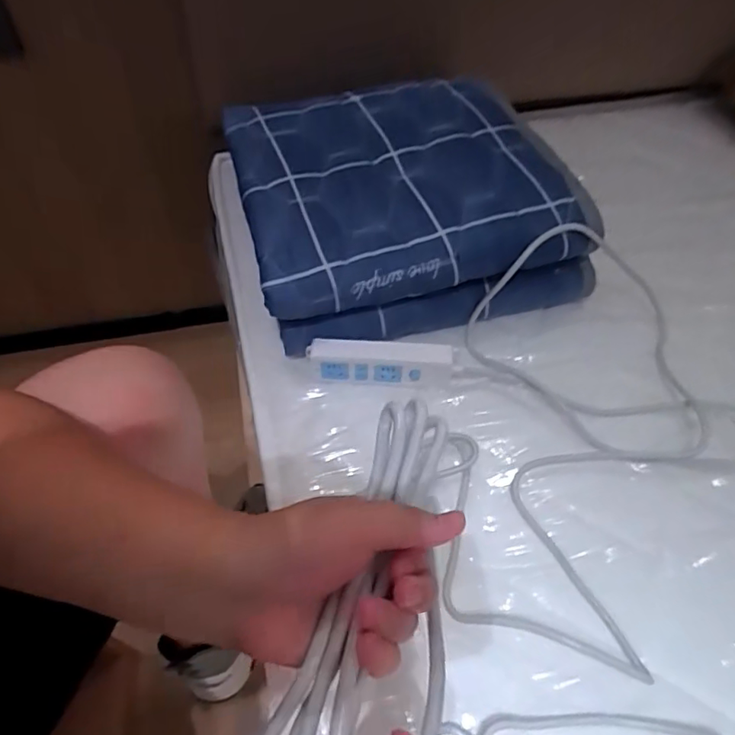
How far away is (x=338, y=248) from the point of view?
0.63m

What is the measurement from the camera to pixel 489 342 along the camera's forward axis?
28.22 inches

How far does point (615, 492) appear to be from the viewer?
1.957 feet

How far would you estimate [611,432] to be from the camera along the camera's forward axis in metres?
0.64

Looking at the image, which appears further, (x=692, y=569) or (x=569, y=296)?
(x=569, y=296)

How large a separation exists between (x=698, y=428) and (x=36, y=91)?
969mm

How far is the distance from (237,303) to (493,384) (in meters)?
0.38

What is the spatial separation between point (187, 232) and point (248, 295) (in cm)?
42.2

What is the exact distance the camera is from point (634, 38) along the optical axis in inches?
36.75

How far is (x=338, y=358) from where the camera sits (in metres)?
0.65

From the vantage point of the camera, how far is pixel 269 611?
257 mm

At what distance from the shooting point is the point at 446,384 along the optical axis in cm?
66.5

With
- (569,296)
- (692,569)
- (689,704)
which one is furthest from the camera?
(569,296)

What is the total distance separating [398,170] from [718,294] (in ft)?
1.52

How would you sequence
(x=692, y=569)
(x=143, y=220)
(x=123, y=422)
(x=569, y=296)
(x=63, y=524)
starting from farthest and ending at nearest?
(x=143, y=220), (x=569, y=296), (x=692, y=569), (x=123, y=422), (x=63, y=524)

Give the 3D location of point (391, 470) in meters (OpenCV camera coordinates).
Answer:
(0.013, 0.057, 0.305)

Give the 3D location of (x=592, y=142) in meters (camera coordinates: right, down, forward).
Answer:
(0.383, -0.384, 0.937)

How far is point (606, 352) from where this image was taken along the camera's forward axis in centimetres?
69.7

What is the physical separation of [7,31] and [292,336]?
50.3 centimetres

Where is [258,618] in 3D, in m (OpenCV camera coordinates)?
(-0.051, 0.118, 0.258)

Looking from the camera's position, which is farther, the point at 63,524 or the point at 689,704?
the point at 689,704

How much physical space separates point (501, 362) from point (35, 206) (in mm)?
872

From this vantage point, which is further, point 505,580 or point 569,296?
point 569,296
